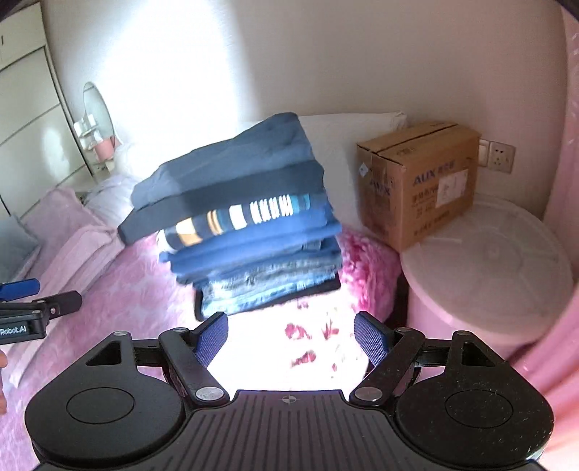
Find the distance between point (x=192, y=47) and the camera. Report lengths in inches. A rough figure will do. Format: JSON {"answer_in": 28}
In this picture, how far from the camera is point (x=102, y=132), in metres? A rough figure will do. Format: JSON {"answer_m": 1.19}
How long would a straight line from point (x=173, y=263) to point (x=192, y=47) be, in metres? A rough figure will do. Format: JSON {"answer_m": 0.77}
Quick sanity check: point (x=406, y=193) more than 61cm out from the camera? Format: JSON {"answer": false}
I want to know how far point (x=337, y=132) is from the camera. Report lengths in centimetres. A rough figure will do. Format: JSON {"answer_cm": 59}
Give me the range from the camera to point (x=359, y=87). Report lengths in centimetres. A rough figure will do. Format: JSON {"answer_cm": 60}
